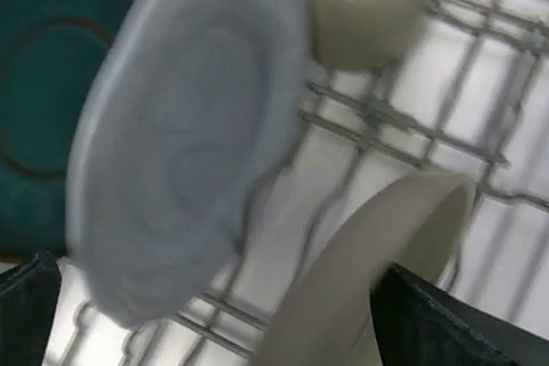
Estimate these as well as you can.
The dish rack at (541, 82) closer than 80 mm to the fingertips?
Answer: No
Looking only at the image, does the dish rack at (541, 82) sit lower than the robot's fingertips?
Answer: No.
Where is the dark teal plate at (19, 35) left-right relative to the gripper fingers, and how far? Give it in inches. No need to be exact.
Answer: 3 in to the left to line up with the dark teal plate at (19, 35).
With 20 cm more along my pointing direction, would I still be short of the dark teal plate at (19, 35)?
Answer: No
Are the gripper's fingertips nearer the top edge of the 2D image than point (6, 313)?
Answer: Yes.
